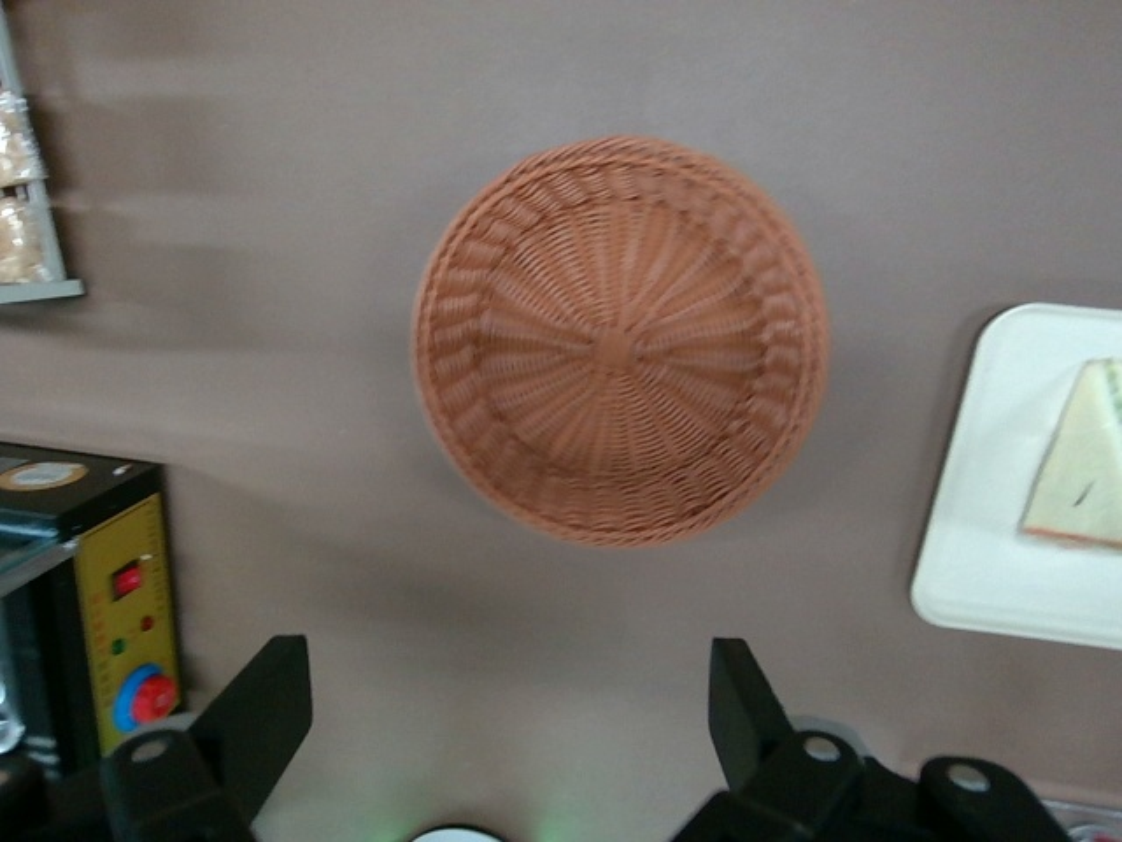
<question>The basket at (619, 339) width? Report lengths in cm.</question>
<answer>29 centimetres.</answer>
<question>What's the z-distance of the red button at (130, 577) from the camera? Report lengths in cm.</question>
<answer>58 centimetres.</answer>
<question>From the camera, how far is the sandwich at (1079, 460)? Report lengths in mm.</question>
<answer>515 millimetres.</answer>
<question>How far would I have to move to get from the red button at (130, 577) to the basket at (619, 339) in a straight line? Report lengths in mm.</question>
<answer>463 millimetres.</answer>
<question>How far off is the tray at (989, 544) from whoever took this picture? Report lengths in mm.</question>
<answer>542 millimetres.</answer>
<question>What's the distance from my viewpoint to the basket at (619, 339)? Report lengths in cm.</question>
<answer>52 centimetres.</answer>
